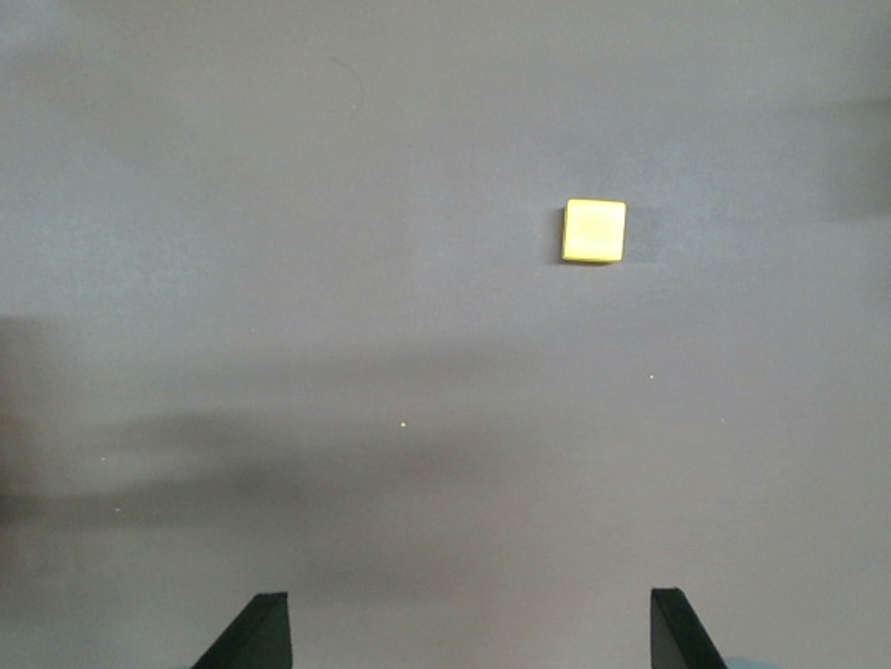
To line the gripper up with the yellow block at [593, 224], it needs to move 85 mm to the right.
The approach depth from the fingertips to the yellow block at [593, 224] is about 384 mm.
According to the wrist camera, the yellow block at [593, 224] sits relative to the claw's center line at 149 mm up.
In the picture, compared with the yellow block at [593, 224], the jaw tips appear lower.
